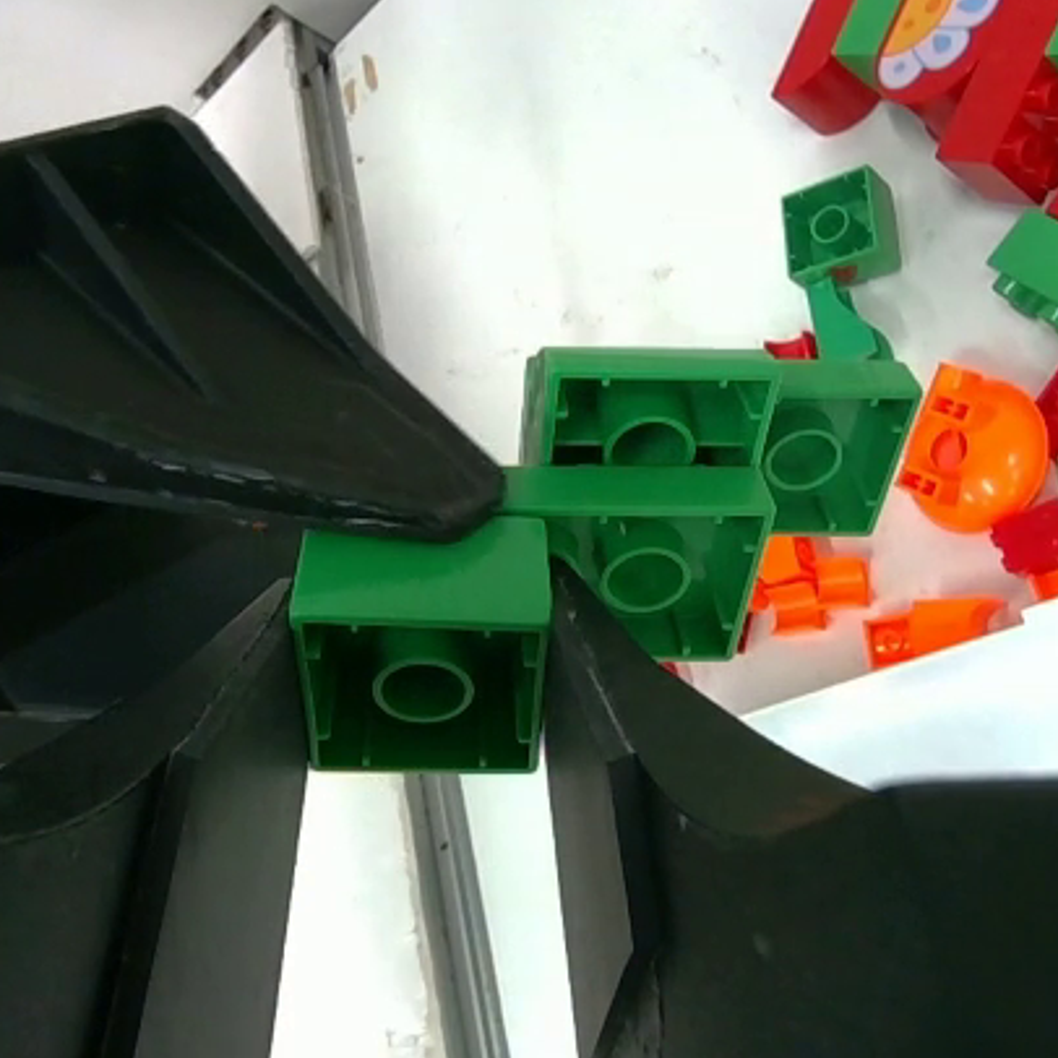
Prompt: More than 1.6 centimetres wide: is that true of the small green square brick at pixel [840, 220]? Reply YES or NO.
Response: YES

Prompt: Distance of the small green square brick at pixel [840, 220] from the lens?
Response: 349 millimetres

